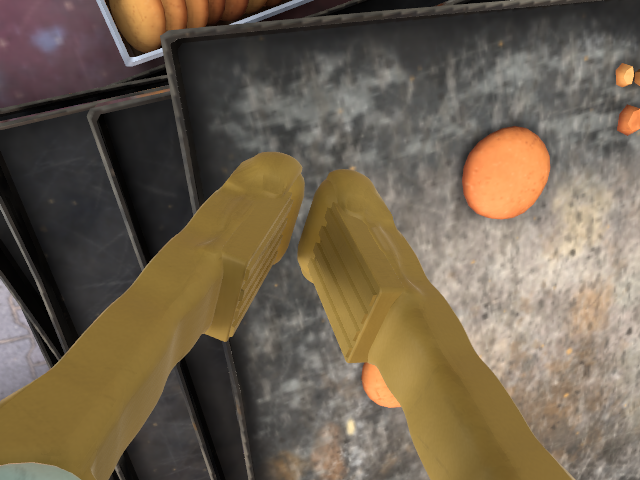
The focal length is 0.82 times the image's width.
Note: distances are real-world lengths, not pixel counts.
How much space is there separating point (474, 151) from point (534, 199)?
43 mm

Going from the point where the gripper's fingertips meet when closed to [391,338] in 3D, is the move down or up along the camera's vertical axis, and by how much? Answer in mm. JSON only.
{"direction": "down", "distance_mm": 27}

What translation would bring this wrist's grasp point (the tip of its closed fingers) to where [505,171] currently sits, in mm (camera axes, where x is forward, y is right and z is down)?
(119, 95, -25)

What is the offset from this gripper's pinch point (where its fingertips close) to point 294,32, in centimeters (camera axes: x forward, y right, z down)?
(8.6, -0.6, -7.9)

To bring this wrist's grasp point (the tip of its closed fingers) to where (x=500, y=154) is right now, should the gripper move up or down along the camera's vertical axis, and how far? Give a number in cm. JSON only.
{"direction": "up", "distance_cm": 3.3}

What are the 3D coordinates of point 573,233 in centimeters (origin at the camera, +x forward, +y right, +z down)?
(29.1, 14.0, -0.4)

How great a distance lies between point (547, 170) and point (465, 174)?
4.3 cm

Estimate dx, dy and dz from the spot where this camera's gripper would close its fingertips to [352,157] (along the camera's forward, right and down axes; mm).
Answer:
(110, 20, -30)

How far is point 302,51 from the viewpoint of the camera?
0.737 ft

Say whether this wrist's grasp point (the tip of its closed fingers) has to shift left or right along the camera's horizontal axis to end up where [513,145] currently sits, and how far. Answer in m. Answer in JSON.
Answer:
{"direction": "right", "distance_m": 0.098}

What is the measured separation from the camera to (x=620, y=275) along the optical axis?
31.0 cm

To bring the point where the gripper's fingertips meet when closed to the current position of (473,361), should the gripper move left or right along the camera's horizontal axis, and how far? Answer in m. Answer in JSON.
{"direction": "right", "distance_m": 0.032}

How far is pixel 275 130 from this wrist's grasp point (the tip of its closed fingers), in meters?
0.11

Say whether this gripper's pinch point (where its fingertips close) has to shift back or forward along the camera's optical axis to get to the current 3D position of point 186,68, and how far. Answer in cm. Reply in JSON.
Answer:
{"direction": "forward", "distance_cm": 8.0}

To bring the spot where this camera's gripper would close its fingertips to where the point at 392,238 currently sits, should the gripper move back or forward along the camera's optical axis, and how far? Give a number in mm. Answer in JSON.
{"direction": "back", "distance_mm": 18}

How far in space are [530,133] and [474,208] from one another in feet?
0.15

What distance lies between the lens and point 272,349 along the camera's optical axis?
0.27 metres

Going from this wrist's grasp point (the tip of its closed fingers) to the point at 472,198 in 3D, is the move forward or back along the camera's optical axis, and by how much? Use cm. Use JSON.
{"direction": "forward", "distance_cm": 12.5}

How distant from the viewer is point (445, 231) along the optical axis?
0.888 feet

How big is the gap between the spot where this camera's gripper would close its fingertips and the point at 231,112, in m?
0.11
